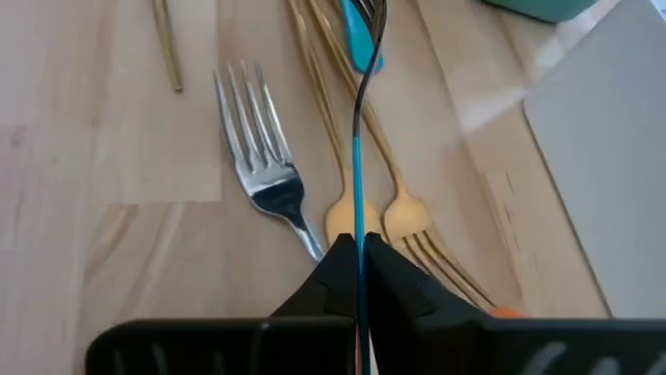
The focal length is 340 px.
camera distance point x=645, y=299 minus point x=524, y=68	-8.5 centimeters.
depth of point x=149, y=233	12.6 centimeters.
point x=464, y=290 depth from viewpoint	15.7 centimeters.
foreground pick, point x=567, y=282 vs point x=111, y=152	Point x=111, y=152.
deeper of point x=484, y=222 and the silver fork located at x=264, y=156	Point x=484, y=222.
